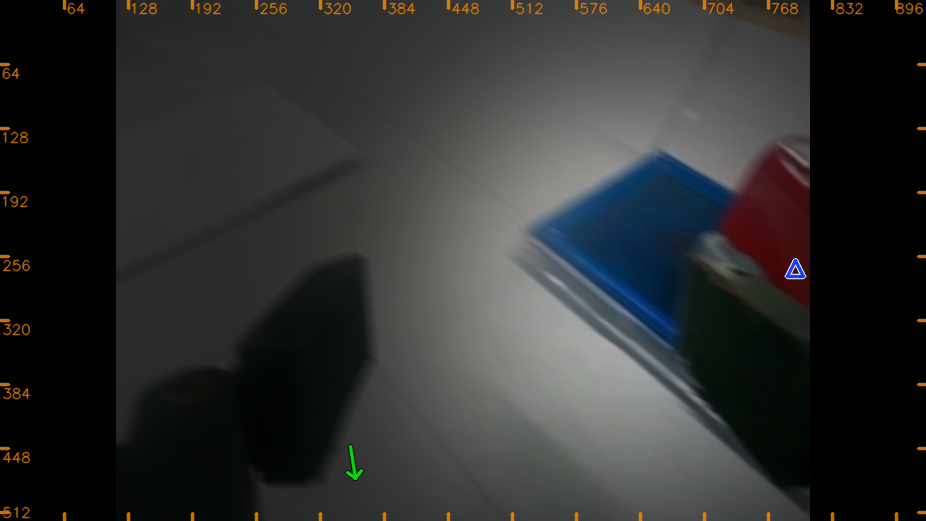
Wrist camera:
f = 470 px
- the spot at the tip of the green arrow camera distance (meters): 0.136
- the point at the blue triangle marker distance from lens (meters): 0.128
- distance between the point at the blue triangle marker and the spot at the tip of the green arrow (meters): 0.139
